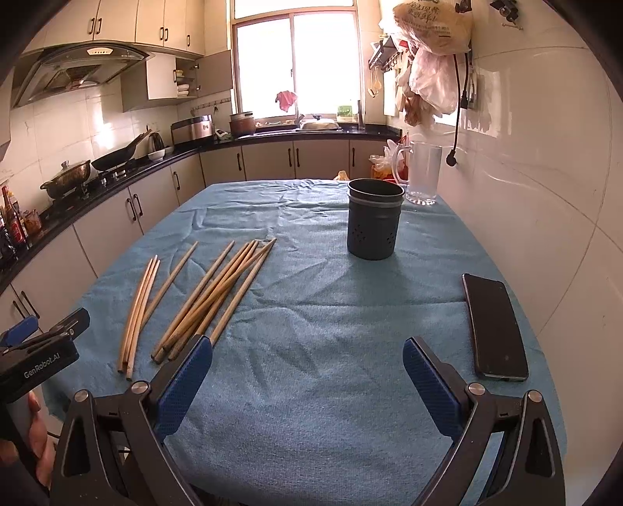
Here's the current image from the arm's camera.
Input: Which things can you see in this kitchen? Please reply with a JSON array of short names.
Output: ["chopsticks", "dark cup", "clear mug", "phone", "tablecloth", "wok", "pot", "range hood", "cabinets", "window", "plastic bags", "bottles", "gripper"]
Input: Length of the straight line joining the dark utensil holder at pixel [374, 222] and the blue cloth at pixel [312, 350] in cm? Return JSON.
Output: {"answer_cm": 18.4}
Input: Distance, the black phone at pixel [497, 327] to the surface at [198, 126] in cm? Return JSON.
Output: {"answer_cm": 192.5}
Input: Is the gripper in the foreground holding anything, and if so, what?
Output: Nothing, its jaws are open
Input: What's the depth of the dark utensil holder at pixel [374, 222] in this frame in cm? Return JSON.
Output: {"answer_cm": 30.4}
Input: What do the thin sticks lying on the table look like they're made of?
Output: Wood or bamboo
